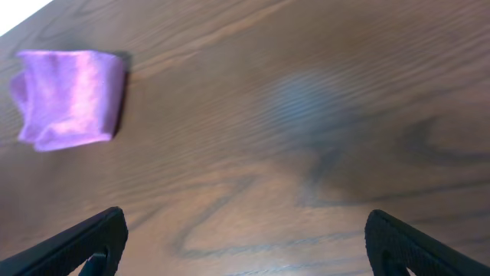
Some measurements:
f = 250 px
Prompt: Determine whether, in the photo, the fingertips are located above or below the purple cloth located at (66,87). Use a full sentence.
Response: The fingertips appear below the purple cloth located at (66,87) in the photo.

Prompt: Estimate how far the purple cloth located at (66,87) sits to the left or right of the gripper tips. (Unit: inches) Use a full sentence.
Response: Relative to the jaws, the side-to-side position of the purple cloth located at (66,87) is 9.8 in left.

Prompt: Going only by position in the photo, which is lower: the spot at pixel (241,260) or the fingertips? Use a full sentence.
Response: In the photo, the spot at pixel (241,260) appears lower than the fingertips.

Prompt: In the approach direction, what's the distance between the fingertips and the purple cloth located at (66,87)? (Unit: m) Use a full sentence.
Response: The purple cloth located at (66,87) lies ahead of the gripper tips, along the gripper axis, by 0.268 m.

